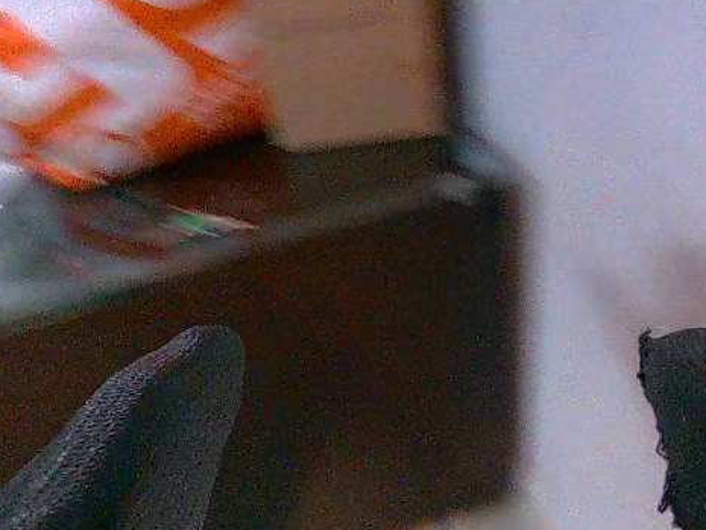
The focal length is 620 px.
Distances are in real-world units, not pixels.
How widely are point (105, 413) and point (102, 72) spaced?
2.053ft

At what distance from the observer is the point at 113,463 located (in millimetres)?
64

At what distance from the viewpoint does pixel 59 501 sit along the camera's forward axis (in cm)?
5.9

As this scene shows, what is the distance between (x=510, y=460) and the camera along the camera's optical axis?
0.830 metres

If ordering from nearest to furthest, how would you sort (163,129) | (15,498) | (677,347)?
1. (15,498)
2. (677,347)
3. (163,129)

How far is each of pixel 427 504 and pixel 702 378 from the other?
82.6cm

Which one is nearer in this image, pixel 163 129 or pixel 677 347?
pixel 677 347

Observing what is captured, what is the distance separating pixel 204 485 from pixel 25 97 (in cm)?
64.3

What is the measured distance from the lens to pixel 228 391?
3.84 inches

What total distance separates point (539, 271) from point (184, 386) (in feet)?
1.782

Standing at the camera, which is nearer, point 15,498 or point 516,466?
point 15,498

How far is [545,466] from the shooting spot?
0.762 m

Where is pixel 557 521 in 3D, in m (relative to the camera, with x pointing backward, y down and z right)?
(-0.775, 0.339, 0.270)

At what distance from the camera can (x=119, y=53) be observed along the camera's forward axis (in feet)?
2.023

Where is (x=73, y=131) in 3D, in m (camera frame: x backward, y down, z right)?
(-0.646, -0.134, -0.281)

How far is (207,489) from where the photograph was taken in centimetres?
8.8

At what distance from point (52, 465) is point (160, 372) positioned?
0.69 inches

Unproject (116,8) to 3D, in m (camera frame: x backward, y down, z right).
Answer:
(-0.597, -0.238, -0.219)

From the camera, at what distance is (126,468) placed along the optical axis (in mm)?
65

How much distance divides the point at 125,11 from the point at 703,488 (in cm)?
64.0

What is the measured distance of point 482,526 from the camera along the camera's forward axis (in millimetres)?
812

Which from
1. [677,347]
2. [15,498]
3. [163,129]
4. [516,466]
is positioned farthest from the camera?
[516,466]

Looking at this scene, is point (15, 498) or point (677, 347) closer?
point (15, 498)
